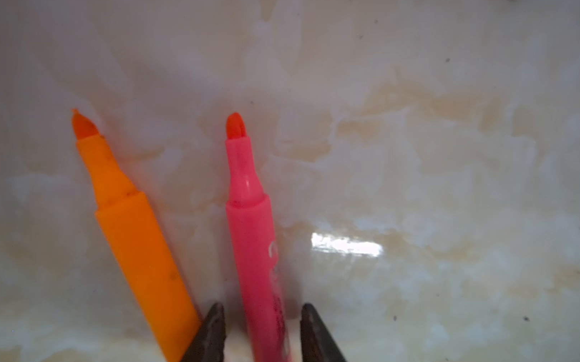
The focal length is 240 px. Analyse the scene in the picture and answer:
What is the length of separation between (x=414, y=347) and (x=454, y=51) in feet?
0.374

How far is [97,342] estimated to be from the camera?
0.089m

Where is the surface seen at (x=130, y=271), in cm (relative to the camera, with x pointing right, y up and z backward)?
(-5.1, -2.7, -7.1)

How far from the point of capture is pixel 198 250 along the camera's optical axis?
8.7cm

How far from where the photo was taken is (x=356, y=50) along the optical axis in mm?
79

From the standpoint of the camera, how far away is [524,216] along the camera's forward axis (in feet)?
0.351

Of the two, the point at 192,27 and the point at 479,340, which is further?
the point at 479,340

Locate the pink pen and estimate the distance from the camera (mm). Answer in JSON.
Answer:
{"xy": [253, 248], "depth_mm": 77}

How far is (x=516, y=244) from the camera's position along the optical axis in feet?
0.362

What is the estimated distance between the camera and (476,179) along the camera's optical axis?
0.325 feet

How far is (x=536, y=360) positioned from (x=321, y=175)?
0.140 m

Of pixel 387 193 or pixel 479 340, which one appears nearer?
pixel 387 193

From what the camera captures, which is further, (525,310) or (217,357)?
(525,310)

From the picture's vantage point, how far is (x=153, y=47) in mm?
68

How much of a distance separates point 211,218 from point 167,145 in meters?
0.028

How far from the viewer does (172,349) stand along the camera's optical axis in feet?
0.267

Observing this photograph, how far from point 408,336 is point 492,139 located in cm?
8.3

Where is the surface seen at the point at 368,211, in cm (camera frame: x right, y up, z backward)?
(2.9, -1.1, -9.5)
